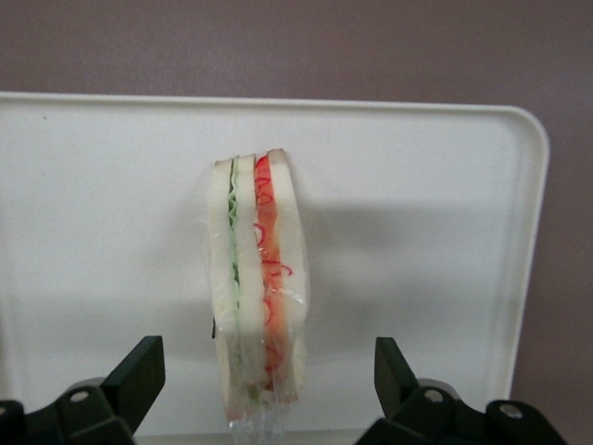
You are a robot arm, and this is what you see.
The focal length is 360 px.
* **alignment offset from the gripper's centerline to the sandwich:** 8 millimetres left, 19 millimetres up
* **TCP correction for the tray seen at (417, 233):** 96 millimetres right, 33 millimetres up
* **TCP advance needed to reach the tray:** 96 millimetres
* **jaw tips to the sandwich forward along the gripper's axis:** 18 millimetres
